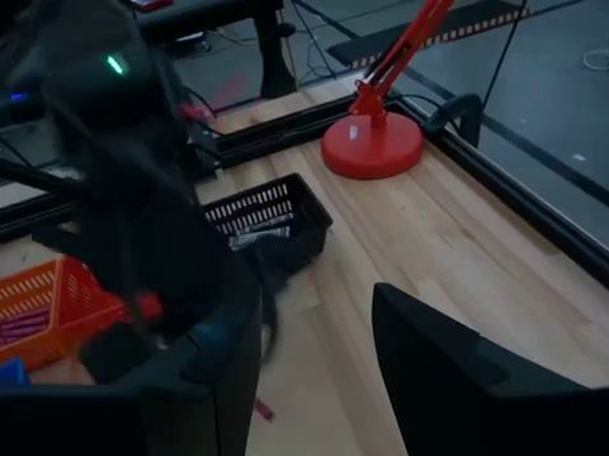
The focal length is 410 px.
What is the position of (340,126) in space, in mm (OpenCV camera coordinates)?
(54, -157, 638)

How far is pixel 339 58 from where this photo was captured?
296.8 cm

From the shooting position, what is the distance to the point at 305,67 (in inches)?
115.50

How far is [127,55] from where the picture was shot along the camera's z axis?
23.6cm

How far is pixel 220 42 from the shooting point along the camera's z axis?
11.777ft

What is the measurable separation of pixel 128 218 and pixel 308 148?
1.589 feet

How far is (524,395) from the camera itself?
0.05m

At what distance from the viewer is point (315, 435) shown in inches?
13.37

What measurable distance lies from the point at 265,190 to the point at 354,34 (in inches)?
124.59

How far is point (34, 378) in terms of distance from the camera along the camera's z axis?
0.41m

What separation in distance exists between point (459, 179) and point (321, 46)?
117.00 inches

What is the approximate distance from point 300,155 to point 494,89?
7.041 feet

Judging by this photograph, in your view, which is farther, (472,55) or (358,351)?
(472,55)

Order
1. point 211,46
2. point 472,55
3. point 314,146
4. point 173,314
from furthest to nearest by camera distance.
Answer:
point 211,46, point 472,55, point 314,146, point 173,314

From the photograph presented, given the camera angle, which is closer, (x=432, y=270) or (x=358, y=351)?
(x=358, y=351)

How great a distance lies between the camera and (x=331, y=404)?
35.6cm

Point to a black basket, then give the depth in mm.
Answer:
(269, 217), 535 mm

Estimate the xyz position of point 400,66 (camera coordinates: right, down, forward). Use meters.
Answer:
(0.127, -0.217, 0.560)
